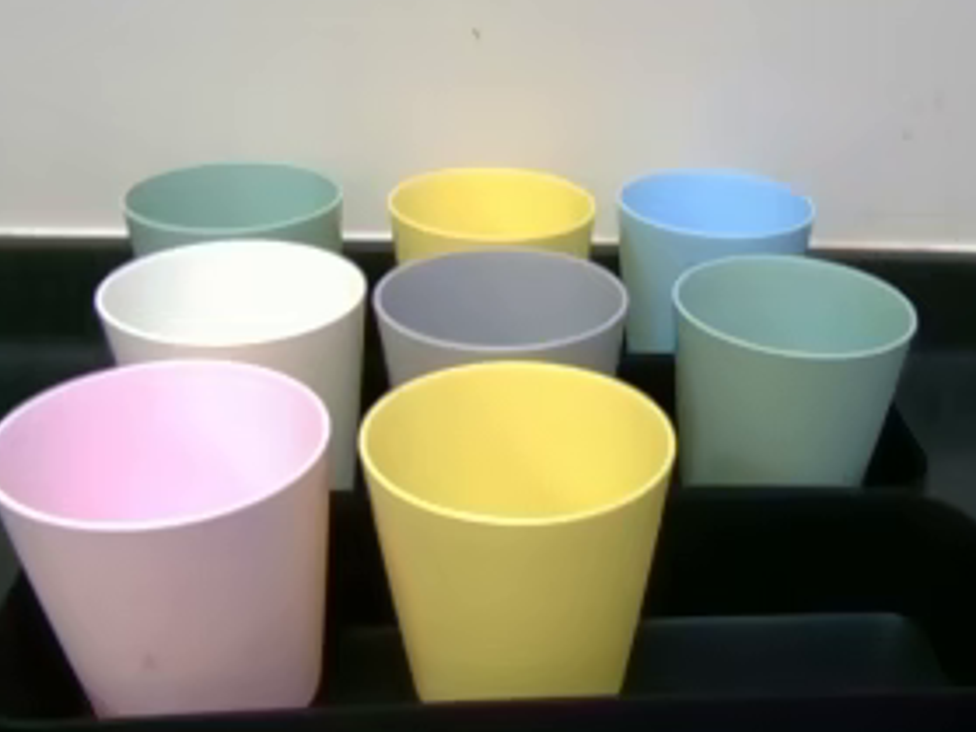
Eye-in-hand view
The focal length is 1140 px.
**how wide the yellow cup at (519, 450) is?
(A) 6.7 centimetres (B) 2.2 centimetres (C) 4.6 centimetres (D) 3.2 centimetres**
(A)

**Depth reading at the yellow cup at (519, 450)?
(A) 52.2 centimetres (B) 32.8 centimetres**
(B)

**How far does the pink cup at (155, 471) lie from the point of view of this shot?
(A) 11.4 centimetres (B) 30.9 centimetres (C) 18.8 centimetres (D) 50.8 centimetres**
(B)

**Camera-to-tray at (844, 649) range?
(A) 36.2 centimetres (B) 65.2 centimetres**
(A)

